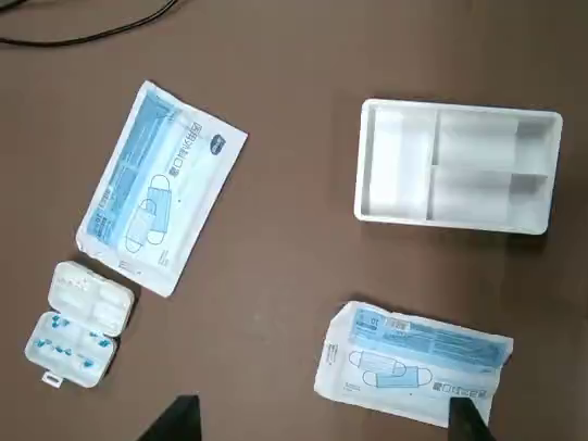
Give an estimate of the distance between the partition at (459, 167) and the white-and-blue packet at (163, 185). I need it in cm.
Answer: 38 centimetres.
How much is the width of the open pill box (cm)?
Answer: 11 centimetres.
Determine the physical width of the partition. I need it in cm.
Answer: 15 centimetres.
How long is the partition from one end to the other (cm)?
Answer: 24 centimetres.
